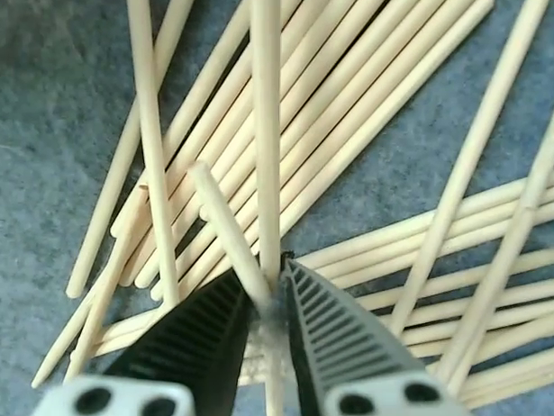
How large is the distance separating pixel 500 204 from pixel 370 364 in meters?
0.077

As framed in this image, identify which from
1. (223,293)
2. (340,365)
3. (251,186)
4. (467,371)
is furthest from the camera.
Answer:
(467,371)

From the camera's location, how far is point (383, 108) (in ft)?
0.385

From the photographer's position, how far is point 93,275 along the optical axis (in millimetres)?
157

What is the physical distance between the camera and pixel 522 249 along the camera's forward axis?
0.139 meters

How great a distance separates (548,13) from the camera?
11.1 centimetres

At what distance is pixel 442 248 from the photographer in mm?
136

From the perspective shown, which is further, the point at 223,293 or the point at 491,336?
the point at 491,336

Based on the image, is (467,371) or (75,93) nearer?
(75,93)

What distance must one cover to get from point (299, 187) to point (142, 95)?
0.055 meters

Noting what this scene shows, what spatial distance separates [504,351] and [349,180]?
9.1 cm

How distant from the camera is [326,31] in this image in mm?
112

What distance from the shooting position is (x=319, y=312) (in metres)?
0.103

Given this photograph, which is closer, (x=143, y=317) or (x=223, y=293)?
(x=223, y=293)

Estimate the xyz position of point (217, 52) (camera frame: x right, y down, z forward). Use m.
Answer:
(-0.017, -0.045, 0.119)

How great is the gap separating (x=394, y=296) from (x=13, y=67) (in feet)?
0.485

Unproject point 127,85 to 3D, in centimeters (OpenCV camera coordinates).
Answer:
(-4.7, -3.8, 12.7)

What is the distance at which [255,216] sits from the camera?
13.7cm

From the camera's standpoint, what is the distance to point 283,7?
11.2 cm

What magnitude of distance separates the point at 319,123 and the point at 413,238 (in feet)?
0.167

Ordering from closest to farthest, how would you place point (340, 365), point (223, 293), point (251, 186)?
point (340, 365) → point (223, 293) → point (251, 186)

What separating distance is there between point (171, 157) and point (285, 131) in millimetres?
38

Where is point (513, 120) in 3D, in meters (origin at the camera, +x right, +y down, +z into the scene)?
(0.072, -0.027, 0.123)
